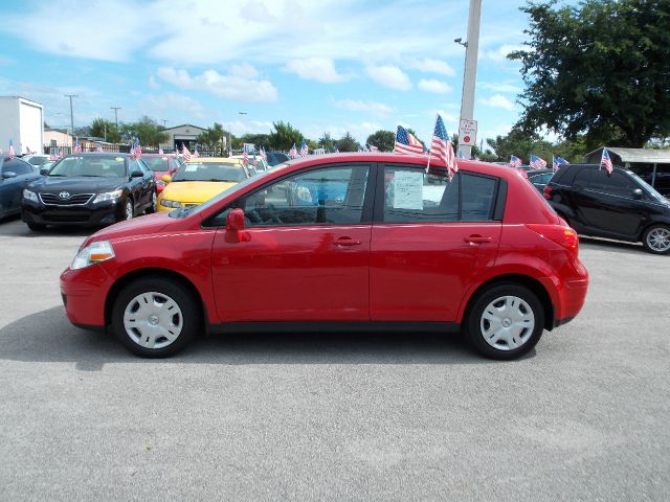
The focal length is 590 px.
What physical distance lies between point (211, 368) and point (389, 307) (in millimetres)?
1450

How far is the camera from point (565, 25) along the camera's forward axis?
2561 centimetres

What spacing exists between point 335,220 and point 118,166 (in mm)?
9235

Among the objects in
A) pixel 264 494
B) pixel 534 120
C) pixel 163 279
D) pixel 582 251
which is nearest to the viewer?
pixel 264 494

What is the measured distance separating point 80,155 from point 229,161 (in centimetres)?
328

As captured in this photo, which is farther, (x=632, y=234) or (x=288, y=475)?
(x=632, y=234)

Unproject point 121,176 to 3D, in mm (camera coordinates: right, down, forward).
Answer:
(-4420, -1553, 12305)

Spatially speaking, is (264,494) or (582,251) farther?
(582,251)

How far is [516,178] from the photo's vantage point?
4844 mm

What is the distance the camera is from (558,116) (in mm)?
27406

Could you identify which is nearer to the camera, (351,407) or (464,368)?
(351,407)

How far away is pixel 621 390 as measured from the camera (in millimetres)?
4277

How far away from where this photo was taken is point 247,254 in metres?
4.52

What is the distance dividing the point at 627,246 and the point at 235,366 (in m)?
10.7

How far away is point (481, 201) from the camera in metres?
4.77

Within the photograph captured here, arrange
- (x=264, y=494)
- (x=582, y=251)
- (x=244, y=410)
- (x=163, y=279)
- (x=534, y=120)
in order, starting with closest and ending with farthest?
(x=264, y=494) < (x=244, y=410) < (x=163, y=279) < (x=582, y=251) < (x=534, y=120)

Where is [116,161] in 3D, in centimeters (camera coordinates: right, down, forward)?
(-465, -191, 1264)

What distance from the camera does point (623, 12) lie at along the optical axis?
24547mm

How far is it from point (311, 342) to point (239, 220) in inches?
52.7

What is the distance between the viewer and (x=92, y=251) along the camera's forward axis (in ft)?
15.1

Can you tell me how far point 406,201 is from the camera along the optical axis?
4.72 meters

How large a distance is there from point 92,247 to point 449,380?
115 inches

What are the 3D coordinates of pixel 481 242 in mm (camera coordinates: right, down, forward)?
(1141, -70, 4633)
